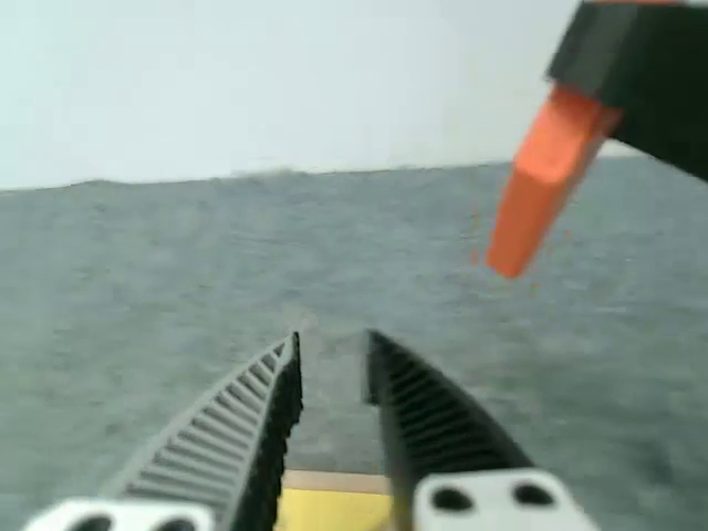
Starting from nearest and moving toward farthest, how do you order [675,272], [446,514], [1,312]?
[446,514] < [1,312] < [675,272]

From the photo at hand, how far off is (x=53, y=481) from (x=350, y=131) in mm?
374

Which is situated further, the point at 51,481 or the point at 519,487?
the point at 51,481

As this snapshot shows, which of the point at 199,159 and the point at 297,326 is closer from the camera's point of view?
the point at 297,326

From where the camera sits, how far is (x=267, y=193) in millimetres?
410

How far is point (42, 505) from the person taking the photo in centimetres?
22.4

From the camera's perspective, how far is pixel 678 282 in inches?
14.59

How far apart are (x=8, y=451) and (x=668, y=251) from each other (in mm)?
455

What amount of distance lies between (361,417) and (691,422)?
192 millimetres

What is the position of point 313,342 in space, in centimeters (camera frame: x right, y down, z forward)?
(-2.5, 4.4, 30.5)

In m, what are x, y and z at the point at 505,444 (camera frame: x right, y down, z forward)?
(0.027, 0.031, 0.089)

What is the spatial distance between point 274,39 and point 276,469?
0.407m

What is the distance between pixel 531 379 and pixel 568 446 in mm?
42

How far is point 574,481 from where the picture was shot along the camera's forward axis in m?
0.255

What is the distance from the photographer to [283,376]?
0.368 feet

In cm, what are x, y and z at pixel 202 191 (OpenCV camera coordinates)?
(-12.3, -6.3, 40.4)

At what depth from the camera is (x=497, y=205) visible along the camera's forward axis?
16.59 inches

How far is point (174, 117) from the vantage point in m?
0.455

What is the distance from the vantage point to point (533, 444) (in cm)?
26.8

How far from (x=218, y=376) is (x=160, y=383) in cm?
3.1

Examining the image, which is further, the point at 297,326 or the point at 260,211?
the point at 260,211

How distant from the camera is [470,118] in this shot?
49.7 centimetres

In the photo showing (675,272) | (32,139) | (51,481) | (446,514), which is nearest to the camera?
(446,514)
